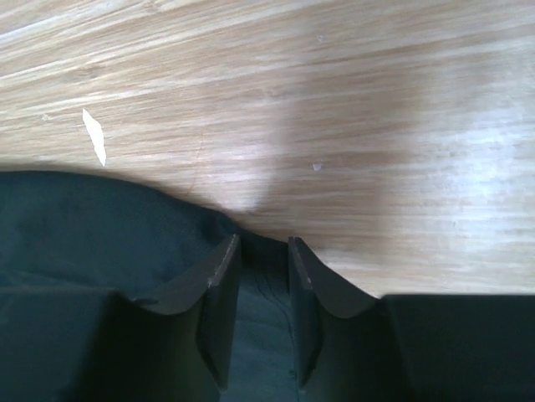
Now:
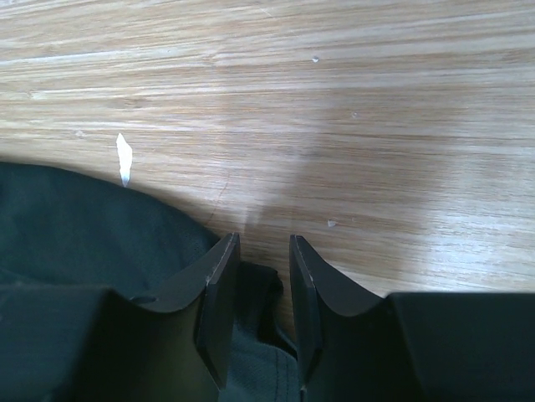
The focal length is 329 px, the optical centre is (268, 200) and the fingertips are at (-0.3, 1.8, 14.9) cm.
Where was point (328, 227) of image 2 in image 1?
[315, 171]
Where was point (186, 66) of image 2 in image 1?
[131, 19]
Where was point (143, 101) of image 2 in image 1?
[97, 69]
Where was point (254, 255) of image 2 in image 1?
[244, 213]
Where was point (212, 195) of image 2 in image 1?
[190, 158]
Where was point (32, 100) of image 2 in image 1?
out of view
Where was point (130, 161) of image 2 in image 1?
[102, 137]
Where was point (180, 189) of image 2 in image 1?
[158, 158]
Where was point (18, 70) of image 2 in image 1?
out of view
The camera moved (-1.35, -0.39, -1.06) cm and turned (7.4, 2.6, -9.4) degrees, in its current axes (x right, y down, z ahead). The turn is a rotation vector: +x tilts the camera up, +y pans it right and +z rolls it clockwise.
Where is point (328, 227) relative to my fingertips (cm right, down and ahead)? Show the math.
In image 1: (315, 171)
Lens distortion: small
Without the rotation = (315, 171) rotated by (-7.4, -2.6, 9.4) degrees = (300, 220)
Shift in x = 300 - 328 = -28 px
Pixels from centre = 300 - 268 = 32 px
Depth = (focal length · move right - pixels from centre · move ahead) / shift = (329 · (-1.35) - 32 · (-1.06)) / (-28) = (-444.15 - (-33.92)) / (-28) = -410.23 / (-28) = 14.7 cm
Right of the camera = (x - centre x) · depth / focal length = (328 - 268) · 14.7 / 329 = 2.7 cm
Down from the camera = (y - centre y) · depth / focal length = (227 - 200) · 14.7 / 329 = 1.2 cm
From the fingertips = (right, down, depth) - fingertips = (2.7, 1.2, 14.7) - (-0.3, 1.8, 14.9) = (3.0, -0.6, -0.2) cm
If I closed now, would that point be between the fingertips? maybe
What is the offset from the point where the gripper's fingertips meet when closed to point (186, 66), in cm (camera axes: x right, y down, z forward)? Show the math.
In image 1: (131, 19)
Lens distortion: small
Without the rotation = (131, 19) rotated by (-7.4, -2.6, 9.4) degrees = (149, 49)
Shift in x = 149 - 186 = -37 px
Pixels from centre = 149 - 268 = -119 px
Depth = (focal length · move right - pixels from centre · move ahead) / shift = (329 · (-1.35) - (-119) · (-1.06)) / (-37) = (-444.15 - 126.14) / (-37) = -570.29 / (-37) = 15.4 cm
Right of the camera = (x - centre x) · depth / focal length = (186 - 268) · 15.4 / 329 = -3.8 cm
Down from the camera = (y - centre y) · depth / focal length = (66 - 200) · 15.4 / 329 = -6.3 cm
From the fingertips = (right, down, depth) - fingertips = (-3.8, -6.3, 15.4) - (-0.3, 1.8, 14.9) = (-3.5, -8.1, 0.5) cm
If I closed now, would that point be between the fingertips? no
